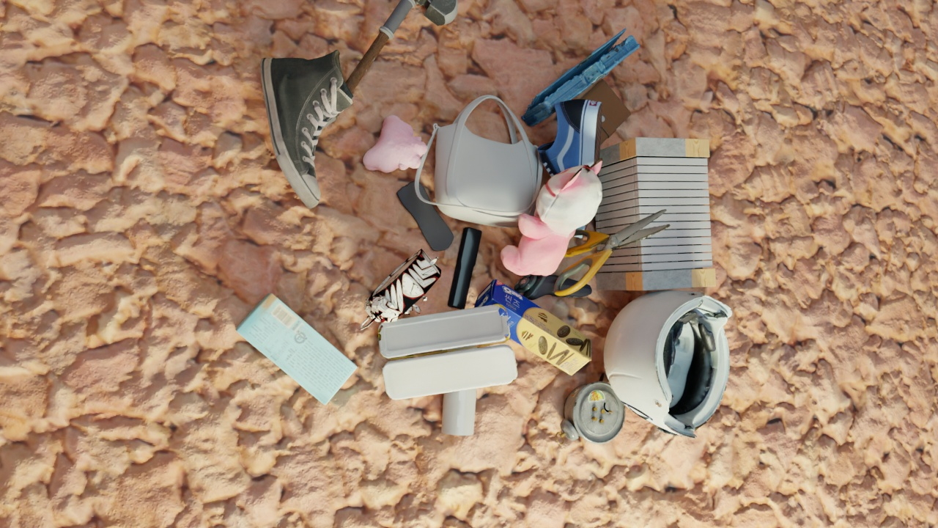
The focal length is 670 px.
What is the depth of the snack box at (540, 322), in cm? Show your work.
Edges: (480, 293), (589, 362)
Physical size ~ 21.4 cm
Apparent size = sqrt((589 - 480)**2 + (362 - 293)**2) = 129 px
Depth = focal length * physical size / apparent size = 670 * 21.4 / 129 = 111.1 cm
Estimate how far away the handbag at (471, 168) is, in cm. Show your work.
Edges: (489, 94), (489, 226)
Physical size ~ 21.7 cm
Apparent size = 226 - 94 = 132 px
Depth = focal length * physical size / apparent size = 670 * 21.7 / 132 = 110.1 cm
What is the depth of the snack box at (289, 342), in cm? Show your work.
Edges: (252, 310), (341, 387)
Physical size ~ 17.4 cm
Apparent size = sqrt((341 - 252)**2 + (387 - 310)**2) = 118 px
Depth = focal length * physical size / apparent size = 670 * 17.4 / 118 = 98.8 cm
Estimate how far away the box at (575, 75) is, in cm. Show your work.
Edges: (523, 120), (634, 37)
Physical size ~ 24.2 cm
Apparent size = sqrt((634 - 523)**2 + (120 - 37)**2) = 139 px
Depth = focal length * physical size / apparent size = 670 * 24.2 / 139 = 116.6 cm
